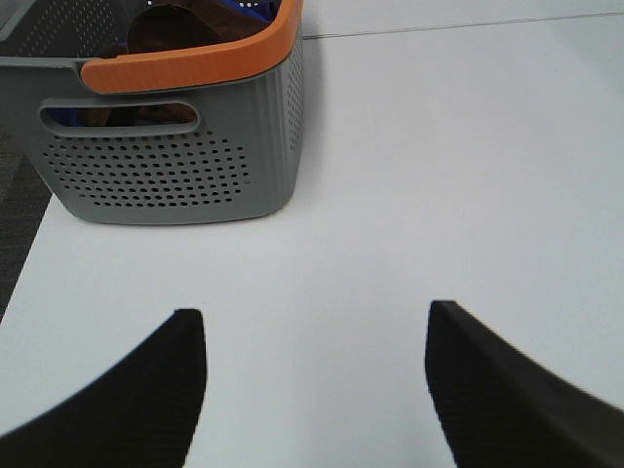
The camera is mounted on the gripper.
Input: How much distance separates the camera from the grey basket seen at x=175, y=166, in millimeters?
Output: 408 millimeters.
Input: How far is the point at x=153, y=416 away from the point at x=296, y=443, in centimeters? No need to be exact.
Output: 28 centimeters.
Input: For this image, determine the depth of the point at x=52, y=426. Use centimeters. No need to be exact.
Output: 7 centimeters.
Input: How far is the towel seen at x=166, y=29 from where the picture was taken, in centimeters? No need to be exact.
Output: 49 centimeters.
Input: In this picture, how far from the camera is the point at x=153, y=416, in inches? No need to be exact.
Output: 3 inches.
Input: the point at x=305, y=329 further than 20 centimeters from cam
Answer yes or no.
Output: Yes.
